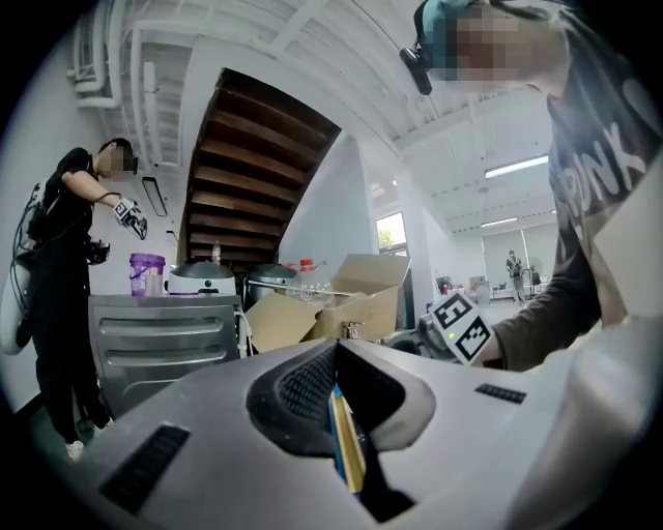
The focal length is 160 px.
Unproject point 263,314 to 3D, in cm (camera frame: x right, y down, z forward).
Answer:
(-32.8, 23.5, 68.6)

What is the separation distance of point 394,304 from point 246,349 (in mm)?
784

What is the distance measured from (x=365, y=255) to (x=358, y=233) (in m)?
0.217

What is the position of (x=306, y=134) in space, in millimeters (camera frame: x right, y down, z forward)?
(-276, -1342, 1317)

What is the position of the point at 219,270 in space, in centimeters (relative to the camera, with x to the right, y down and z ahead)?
(-89.0, 4.8, 106.4)

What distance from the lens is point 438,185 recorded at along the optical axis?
2.550 metres

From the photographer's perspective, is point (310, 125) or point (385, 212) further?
point (385, 212)

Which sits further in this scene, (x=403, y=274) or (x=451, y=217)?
(x=451, y=217)

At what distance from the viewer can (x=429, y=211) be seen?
306.7 cm

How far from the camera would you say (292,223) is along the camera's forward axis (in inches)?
85.82

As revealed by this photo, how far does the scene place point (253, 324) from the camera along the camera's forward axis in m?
0.639

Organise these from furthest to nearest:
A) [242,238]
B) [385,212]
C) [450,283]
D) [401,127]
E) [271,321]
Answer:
1. [450,283]
2. [385,212]
3. [242,238]
4. [401,127]
5. [271,321]

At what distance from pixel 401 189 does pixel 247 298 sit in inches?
91.48

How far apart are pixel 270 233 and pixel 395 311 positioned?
1.843 meters

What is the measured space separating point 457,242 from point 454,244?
152 millimetres

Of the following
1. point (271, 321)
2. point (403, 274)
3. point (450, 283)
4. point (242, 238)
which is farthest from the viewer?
point (450, 283)

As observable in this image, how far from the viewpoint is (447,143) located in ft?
4.996

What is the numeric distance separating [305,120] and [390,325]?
191.5 cm

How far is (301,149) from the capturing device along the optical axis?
56.66 inches

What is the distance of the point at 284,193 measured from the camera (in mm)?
1749

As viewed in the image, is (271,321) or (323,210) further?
(323,210)

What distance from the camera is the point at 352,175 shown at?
1.423m

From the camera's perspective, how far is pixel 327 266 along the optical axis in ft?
5.327
